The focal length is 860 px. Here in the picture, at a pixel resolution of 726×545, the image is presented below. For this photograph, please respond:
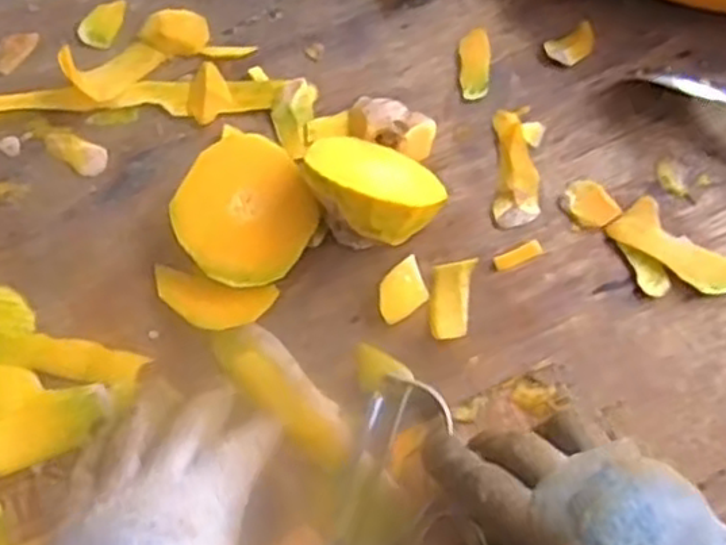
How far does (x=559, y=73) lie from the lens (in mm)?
521

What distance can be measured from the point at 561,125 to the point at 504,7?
93 millimetres

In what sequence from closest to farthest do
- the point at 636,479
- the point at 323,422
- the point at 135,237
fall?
the point at 636,479 → the point at 323,422 → the point at 135,237

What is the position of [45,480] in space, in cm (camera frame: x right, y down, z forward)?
(-15.7, 10.2, 43.4)

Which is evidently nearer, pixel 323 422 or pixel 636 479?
pixel 636 479

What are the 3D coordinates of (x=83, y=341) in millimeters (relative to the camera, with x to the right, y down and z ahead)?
(-147, 35, 455)

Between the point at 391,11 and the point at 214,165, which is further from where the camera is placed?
the point at 391,11

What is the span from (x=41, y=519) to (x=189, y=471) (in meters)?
0.102

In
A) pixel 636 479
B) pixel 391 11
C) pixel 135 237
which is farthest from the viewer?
pixel 391 11

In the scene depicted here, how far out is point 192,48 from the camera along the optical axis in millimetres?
525

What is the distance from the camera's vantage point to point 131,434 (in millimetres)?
408

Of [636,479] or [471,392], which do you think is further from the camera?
[471,392]

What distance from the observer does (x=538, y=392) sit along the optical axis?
0.451m

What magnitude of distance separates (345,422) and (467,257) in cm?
11.2

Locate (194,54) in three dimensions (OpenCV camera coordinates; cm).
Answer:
(-10.5, -13.6, 52.5)

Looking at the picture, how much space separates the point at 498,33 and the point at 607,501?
0.298 metres

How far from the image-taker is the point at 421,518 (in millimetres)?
425

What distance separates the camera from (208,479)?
37.5cm

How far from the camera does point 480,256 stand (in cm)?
47.7

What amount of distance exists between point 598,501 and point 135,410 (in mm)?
216

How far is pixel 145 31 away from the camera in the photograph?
1.738ft

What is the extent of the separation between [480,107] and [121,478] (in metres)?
0.289

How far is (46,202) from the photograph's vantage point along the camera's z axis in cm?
49.2
